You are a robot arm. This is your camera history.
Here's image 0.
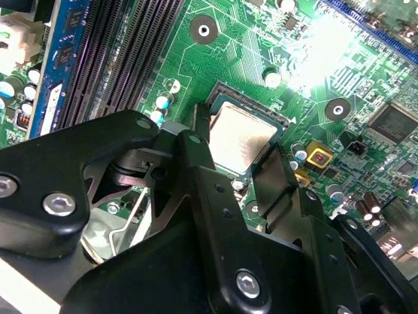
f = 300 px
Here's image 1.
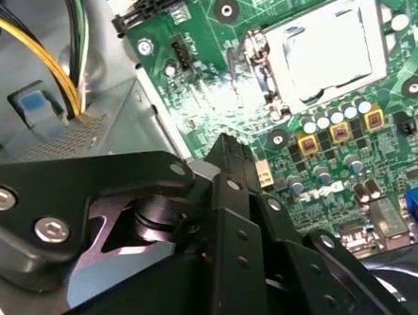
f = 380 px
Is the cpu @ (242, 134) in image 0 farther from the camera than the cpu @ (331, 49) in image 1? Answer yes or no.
No
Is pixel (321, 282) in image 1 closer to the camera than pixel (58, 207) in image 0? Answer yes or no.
No
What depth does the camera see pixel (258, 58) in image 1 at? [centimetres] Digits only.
19
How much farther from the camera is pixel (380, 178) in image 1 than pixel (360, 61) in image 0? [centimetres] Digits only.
10
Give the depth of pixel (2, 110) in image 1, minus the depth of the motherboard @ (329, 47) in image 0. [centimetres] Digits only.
9
